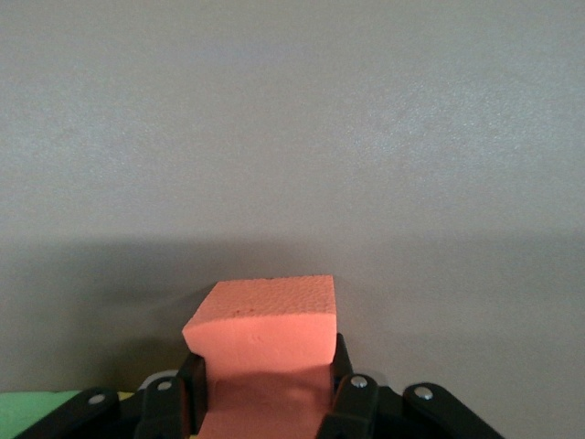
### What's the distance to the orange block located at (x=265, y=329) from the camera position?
Roughly 13.0 cm from the viewpoint.

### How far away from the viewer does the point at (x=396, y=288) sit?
About 18.4 cm.

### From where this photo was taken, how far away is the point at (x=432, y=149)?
Depth: 17.9 cm.

